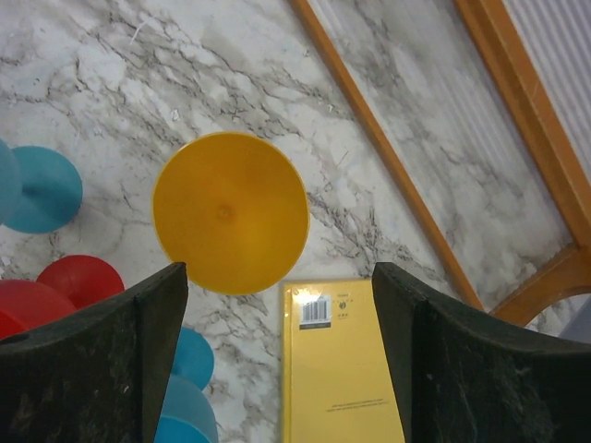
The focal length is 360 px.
Operator: Identify the one closer to the camera: pixel x=134, y=130 or pixel x=545, y=274.
Robot: pixel x=134, y=130
Operator: i need the depth for pixel x=266, y=331
Robot: approximately 36.2 centimeters
Operator: Depth-wise, pixel x=148, y=269 or pixel x=392, y=27: which comes first?
Robot: pixel x=148, y=269
Operator: Tell me the distance from the viewpoint to pixel x=311, y=215.
Robot: approximately 37.0 centimeters
Operator: What is the distance between the camera and pixel x=181, y=106?
Robot: approximately 33.6 centimeters
Operator: Any idea how far pixel x=266, y=331 is from pixel x=545, y=274?
Robot: approximately 33.6 centimeters
